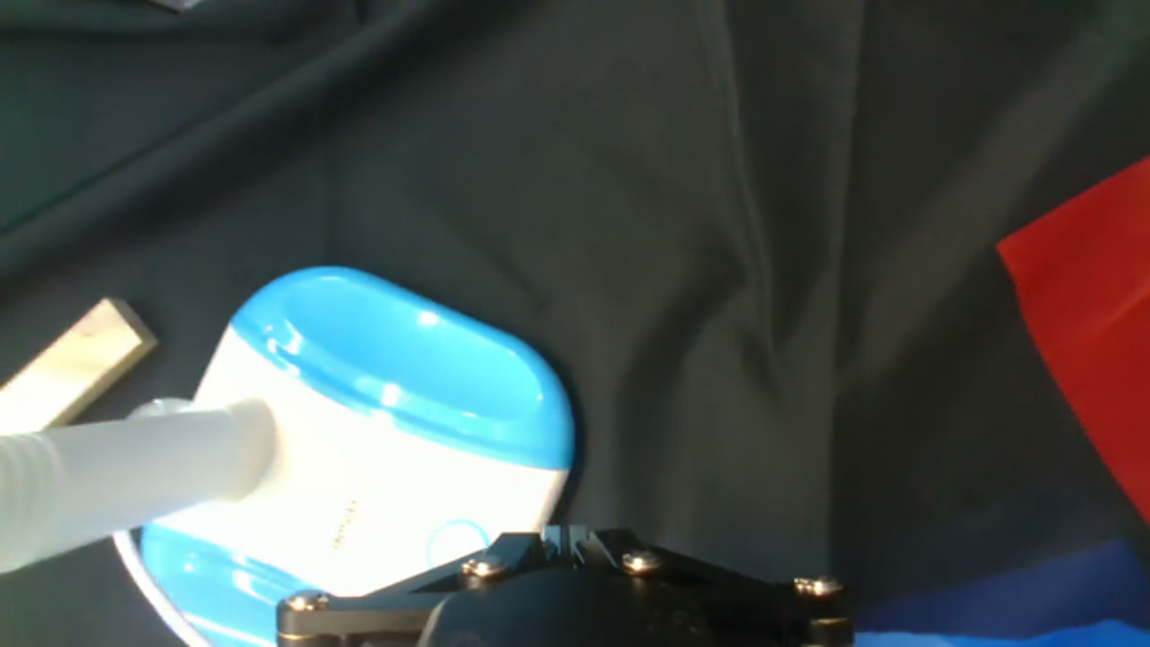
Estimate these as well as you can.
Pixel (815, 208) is 0.000 m above the table.
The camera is 0.354 m above the table.
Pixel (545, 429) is 0.019 m above the table.
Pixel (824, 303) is 0.000 m above the table.
